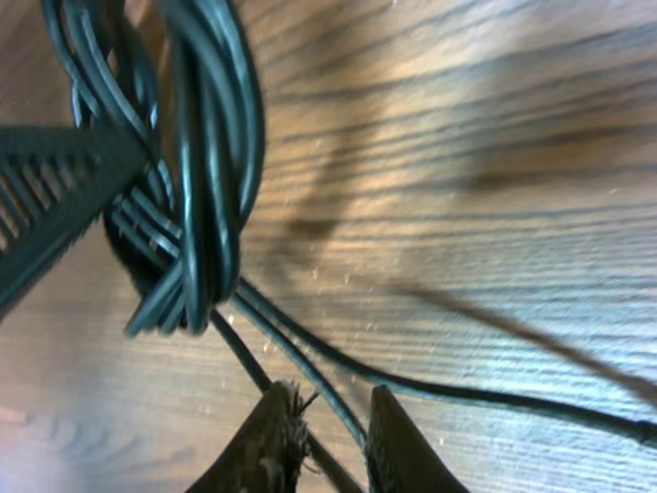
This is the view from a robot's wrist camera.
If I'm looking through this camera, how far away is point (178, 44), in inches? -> 3.2 in.
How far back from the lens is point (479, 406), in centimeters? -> 14.9 cm.
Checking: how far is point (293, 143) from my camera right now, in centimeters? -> 15.0 cm.
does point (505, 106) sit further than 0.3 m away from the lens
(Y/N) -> N.
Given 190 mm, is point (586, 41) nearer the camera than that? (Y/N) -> Y.
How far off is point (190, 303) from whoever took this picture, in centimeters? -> 10.2 cm.
